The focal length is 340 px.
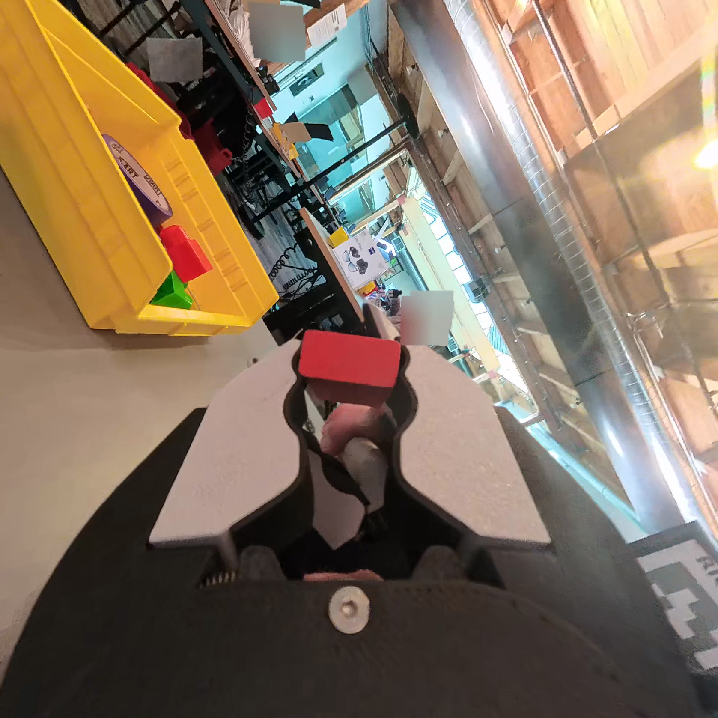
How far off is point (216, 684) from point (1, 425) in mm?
247

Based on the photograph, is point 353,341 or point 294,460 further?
point 353,341

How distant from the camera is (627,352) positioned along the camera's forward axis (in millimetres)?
3579

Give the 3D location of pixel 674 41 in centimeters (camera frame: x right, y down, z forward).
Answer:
(218.7, -218.7, 252.5)

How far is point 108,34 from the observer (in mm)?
2732

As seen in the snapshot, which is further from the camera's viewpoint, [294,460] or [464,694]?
[294,460]

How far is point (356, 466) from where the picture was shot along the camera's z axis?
202mm

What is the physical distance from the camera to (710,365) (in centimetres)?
344.6

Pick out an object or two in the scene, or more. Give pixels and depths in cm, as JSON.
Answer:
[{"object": "red block", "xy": [348, 364], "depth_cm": 11.1}]

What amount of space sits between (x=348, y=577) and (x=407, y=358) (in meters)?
0.124

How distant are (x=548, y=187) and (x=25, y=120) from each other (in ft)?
13.107

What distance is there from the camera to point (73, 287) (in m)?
0.284

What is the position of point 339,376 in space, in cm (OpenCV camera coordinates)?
(-0.6, 0.6, 11.0)

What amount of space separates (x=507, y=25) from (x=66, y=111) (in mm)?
4541

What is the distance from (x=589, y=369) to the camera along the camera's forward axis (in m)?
4.138

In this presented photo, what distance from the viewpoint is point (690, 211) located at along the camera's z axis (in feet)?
9.873

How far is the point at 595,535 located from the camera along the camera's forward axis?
0.203ft

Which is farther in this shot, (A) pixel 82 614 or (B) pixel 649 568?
(B) pixel 649 568
